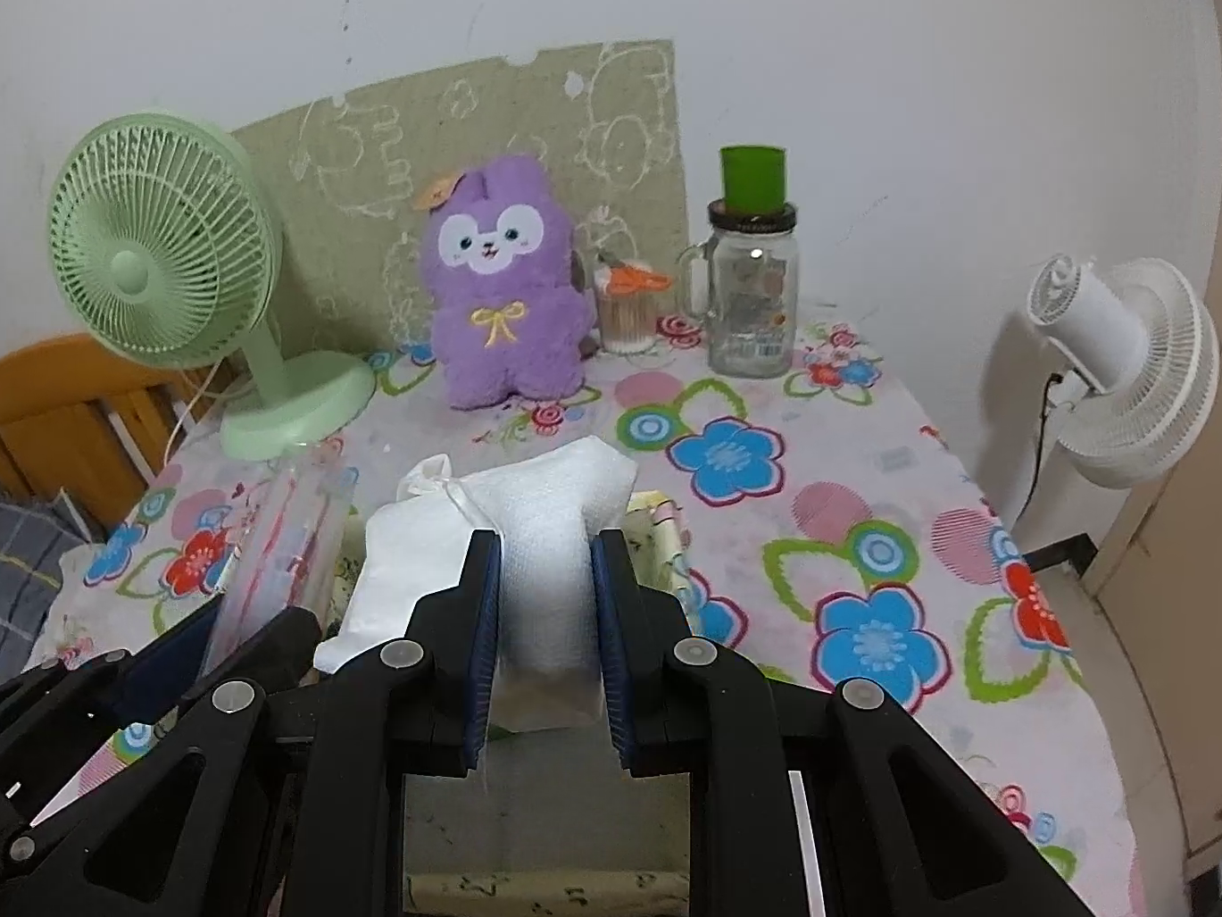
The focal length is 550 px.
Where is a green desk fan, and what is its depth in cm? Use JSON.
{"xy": [164, 234], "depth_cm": 30.2}
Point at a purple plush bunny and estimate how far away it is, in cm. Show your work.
Location: (511, 323)
Edges: (430, 291), (570, 272)
Size in the image = √((570 − 430)² + (291 − 272)²) = 141 px
Actual size ≈ 12.2 cm
Depth = focal length × actual size / size in the image = 550 × 12.2 / 141 = 47.6 cm
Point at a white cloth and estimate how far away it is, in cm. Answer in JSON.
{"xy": [546, 504], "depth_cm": 12.8}
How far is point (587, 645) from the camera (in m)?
0.109
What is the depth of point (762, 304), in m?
0.402
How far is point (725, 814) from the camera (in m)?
0.047
